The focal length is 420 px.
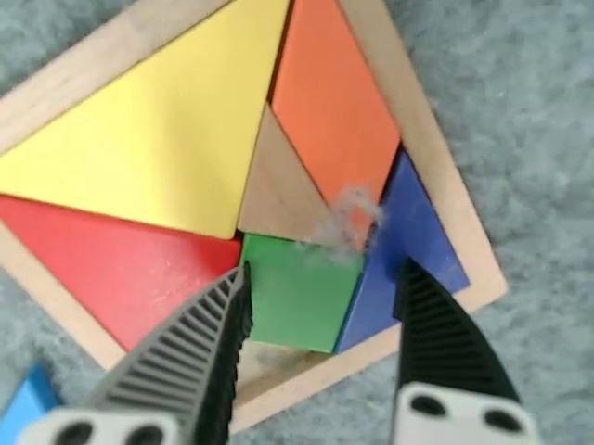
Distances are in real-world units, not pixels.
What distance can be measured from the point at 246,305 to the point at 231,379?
22 millimetres

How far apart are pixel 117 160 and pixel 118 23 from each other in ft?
0.105

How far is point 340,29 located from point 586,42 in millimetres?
64

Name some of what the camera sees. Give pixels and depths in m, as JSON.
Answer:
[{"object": "square wooden tray", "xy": [423, 120], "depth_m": 0.107}, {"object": "yellow triangle", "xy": [159, 138], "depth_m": 0.104}, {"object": "green square", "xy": [303, 296], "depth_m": 0.126}, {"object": "orange parallelogram", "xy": [330, 103], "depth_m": 0.102}, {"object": "red triangle", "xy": [121, 268], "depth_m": 0.121}, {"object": "dark blue triangle", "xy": [413, 231], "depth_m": 0.119}]

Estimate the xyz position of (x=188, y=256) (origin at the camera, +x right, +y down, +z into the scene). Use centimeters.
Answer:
(-2.7, 1.1, 11.8)

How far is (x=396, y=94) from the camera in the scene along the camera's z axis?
0.340ft

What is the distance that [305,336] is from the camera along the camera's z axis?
0.133 metres

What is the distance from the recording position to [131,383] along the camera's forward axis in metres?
0.082

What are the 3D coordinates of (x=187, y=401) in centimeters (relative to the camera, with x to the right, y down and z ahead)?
(-1.8, 3.4, 7.8)

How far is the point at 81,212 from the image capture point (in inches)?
4.44

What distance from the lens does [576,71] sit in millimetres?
109

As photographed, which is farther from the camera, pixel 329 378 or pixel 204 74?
pixel 329 378

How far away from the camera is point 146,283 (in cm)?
12.3

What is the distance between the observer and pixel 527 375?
15.1 cm

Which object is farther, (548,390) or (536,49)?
(548,390)

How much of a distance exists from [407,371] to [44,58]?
0.370 feet

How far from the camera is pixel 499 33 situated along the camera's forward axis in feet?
0.347

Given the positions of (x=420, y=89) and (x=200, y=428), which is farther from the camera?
(x=420, y=89)
